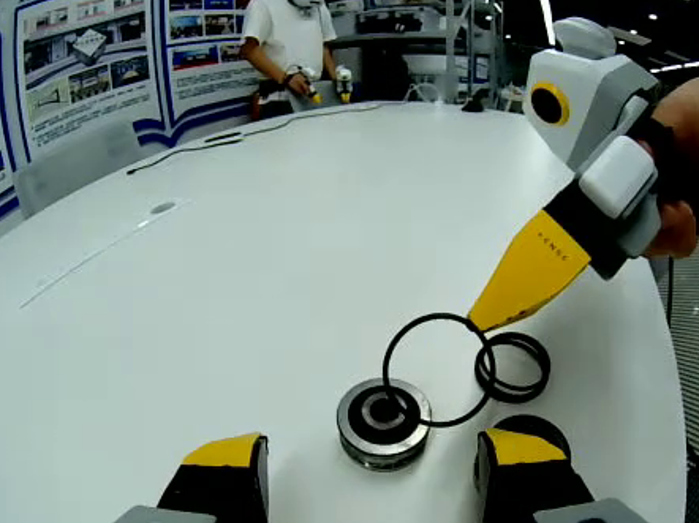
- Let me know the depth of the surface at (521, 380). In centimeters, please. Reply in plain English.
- The surface at (521, 380) lies at roughly 16.0 cm from the camera.
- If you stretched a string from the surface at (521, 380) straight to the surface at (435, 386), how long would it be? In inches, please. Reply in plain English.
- The direct distance between the surface at (521, 380) and the surface at (435, 386) works out to 2.0 in.
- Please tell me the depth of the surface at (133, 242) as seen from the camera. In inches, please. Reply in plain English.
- The camera is separated from the surface at (133, 242) by 13.7 in.
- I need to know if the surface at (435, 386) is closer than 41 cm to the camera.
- yes
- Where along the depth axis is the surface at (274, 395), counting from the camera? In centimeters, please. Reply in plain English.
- The estimated depth of the surface at (274, 395) from the camera is 16.6 cm.
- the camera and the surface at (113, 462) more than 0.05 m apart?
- yes
